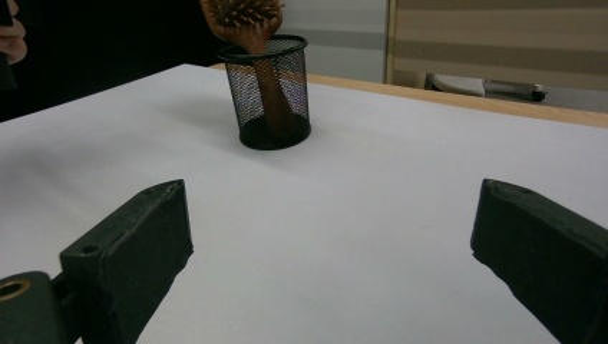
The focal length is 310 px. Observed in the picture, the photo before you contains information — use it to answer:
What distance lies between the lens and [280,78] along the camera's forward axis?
0.29 meters

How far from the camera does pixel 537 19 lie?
1083 mm

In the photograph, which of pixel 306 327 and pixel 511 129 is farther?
pixel 511 129

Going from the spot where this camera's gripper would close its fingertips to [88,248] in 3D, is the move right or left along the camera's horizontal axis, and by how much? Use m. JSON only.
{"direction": "left", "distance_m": 0.050}

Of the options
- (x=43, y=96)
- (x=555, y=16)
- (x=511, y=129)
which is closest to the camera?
(x=511, y=129)

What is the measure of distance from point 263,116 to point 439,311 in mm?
225

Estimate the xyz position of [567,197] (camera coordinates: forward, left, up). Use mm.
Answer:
(233, -199, -19)

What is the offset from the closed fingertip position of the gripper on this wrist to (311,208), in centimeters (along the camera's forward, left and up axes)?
(13.7, 0.2, -2.3)

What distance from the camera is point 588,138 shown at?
0.30 meters

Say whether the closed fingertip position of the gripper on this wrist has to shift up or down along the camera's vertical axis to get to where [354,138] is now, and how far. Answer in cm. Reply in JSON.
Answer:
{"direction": "up", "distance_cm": 4.3}

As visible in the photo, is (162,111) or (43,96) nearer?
(162,111)

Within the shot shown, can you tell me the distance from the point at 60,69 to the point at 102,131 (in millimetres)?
621

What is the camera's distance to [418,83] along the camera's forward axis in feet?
6.08

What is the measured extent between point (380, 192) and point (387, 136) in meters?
0.10

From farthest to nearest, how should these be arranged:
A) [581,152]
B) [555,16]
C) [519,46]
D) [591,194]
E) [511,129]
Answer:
[519,46] → [555,16] → [511,129] → [581,152] → [591,194]

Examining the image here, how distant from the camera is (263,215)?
246 mm

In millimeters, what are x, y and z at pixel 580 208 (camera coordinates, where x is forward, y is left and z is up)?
(221, -198, -27)

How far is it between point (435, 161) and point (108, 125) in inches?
16.48

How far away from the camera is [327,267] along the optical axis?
0.656 feet

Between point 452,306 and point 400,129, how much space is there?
0.21 metres

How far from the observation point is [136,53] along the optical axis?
101.6 cm

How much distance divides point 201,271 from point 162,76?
0.53 metres

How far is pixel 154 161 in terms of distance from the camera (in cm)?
33.4

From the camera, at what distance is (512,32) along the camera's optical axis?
3.752ft

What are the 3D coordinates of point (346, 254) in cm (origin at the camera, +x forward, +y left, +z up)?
(20.7, -2.8, -5.5)

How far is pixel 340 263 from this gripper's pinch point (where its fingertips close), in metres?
0.10
